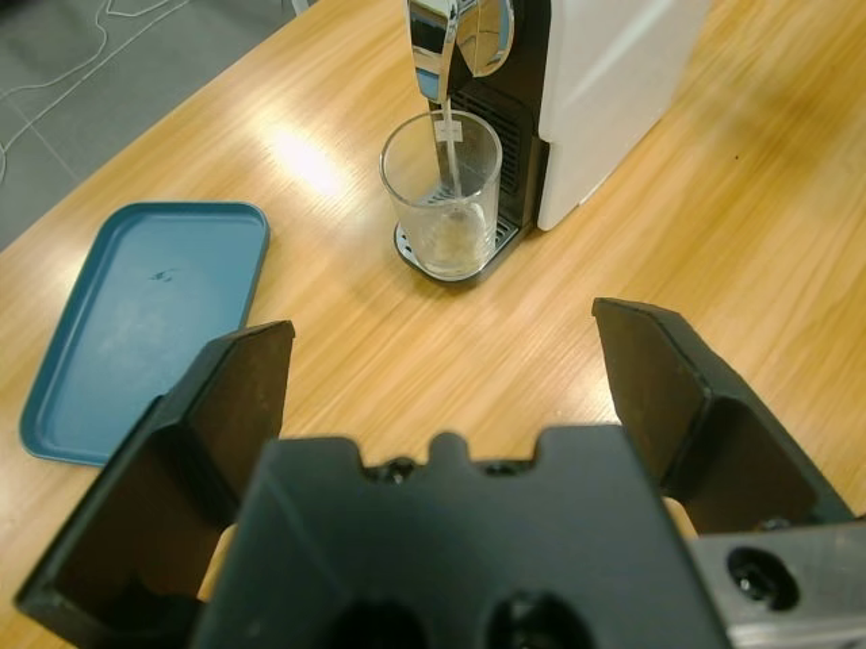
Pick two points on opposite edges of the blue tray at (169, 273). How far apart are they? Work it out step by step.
Actual size ≈ 24.0 cm
Opposite edges: (89, 465), (203, 203)
Size in pixels = sqrt((203 - 89)^2 + (465 - 203)^2) = 286 px
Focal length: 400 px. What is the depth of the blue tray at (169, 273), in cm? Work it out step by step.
Depth = focal length * actual size / size in pixels = 400 * 24.0 / 286 = 33.6 cm
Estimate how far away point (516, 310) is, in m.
0.31
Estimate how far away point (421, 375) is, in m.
0.30
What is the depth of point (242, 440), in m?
0.09
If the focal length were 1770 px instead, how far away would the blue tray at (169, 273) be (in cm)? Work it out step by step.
Depth = focal length * actual size / size in pixels = 1770 * 24.0 / 286 = 148.5 cm
